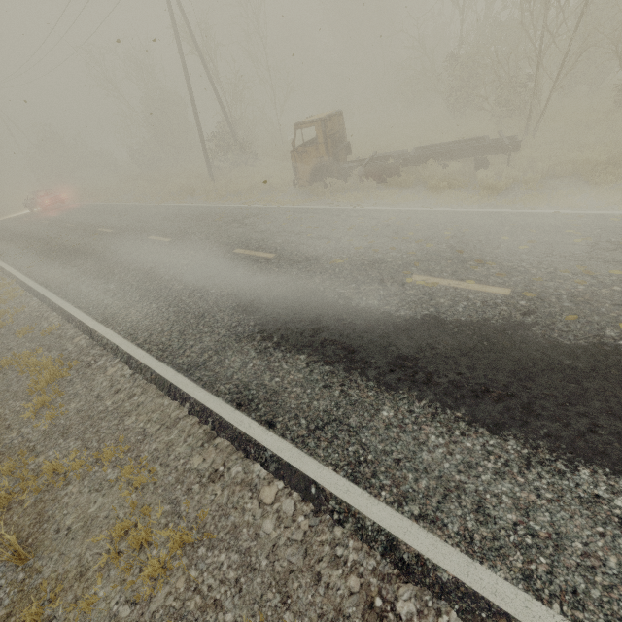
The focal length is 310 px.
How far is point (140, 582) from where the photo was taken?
9.30 ft

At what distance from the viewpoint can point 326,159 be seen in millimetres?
11664

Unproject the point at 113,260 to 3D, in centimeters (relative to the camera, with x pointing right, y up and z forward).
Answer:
(-641, 162, 1008)

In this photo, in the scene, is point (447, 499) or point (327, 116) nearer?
point (447, 499)

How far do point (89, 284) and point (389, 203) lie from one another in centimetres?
921

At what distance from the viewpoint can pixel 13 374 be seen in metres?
6.20

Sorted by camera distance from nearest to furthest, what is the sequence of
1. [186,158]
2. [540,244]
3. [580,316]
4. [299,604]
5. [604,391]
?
[299,604], [604,391], [580,316], [540,244], [186,158]

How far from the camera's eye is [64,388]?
5477 mm

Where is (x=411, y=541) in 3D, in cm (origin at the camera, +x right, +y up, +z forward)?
(82, -188, 254)

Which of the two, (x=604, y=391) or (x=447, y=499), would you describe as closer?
(x=447, y=499)

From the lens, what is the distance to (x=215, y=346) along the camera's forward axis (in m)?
5.20

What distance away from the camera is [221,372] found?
15.3 feet

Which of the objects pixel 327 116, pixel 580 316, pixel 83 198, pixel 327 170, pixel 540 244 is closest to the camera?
pixel 580 316

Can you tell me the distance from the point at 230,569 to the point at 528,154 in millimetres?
12548

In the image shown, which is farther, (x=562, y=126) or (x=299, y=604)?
(x=562, y=126)

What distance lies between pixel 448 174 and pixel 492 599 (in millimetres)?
10290

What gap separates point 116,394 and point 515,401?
5.60m

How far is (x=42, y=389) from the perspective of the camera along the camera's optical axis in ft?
17.9

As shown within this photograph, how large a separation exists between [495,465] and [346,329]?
2494 millimetres

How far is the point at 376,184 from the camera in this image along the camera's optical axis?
11703mm

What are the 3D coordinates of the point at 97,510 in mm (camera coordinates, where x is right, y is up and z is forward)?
(-2393, -2240, 3488)

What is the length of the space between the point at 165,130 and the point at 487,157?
1175 inches

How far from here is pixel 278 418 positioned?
12.4 ft
